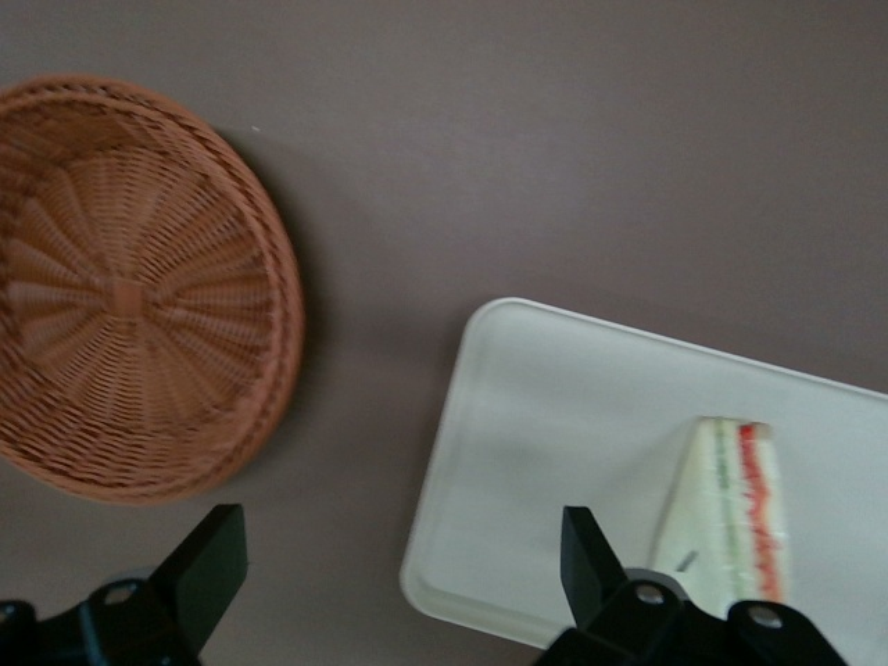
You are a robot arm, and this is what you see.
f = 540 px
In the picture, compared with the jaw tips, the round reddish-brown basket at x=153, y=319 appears higher.
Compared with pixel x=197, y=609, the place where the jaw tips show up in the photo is higher.
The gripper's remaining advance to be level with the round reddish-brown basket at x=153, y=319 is 251 mm.
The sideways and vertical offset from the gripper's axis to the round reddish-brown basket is 209 mm left and 27 mm up.
